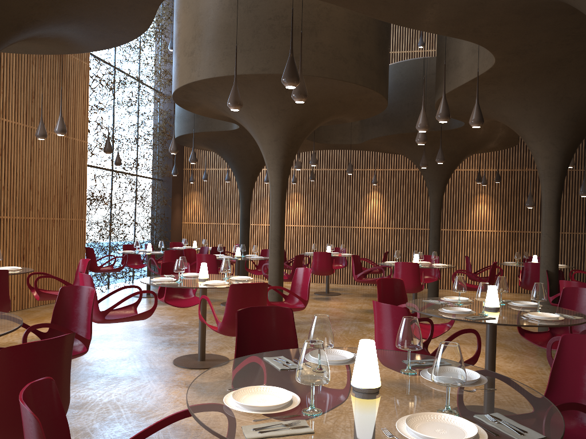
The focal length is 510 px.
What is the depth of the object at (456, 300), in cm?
553.2
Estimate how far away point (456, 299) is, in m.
5.52
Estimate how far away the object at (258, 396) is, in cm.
218.8
